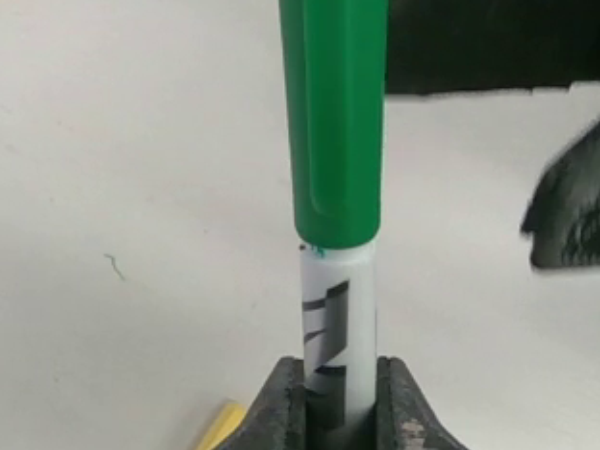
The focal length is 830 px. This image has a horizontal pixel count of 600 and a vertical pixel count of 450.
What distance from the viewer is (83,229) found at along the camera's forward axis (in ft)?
1.405

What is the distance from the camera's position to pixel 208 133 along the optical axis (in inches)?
18.47

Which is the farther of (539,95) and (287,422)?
(539,95)

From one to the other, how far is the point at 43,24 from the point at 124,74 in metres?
0.053

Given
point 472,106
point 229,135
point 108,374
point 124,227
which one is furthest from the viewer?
point 472,106

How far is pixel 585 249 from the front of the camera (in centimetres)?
9.9

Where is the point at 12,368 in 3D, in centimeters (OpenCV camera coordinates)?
(-13.2, 6.6, 38.9)

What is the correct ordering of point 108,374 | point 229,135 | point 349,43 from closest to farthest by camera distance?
point 349,43
point 108,374
point 229,135

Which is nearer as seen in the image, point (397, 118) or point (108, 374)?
point (108, 374)

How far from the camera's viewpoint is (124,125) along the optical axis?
46.1cm

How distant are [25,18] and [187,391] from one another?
0.763 ft

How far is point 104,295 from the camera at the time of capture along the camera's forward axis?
1.358 feet

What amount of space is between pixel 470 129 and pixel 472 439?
19.3 centimetres

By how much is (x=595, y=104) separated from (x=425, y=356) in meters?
0.225

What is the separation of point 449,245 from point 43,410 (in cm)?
23.0

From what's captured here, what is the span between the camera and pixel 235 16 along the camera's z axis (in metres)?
0.512

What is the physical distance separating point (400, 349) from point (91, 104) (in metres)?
0.213

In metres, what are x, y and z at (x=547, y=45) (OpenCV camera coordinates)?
(0.047, -0.034, 0.158)

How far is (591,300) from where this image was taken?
0.469 m

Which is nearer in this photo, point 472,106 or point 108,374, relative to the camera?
point 108,374

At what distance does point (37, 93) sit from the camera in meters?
0.459

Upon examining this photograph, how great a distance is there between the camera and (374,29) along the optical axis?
91 millimetres

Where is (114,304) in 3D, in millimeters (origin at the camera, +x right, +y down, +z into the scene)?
(-90, 40, 413)
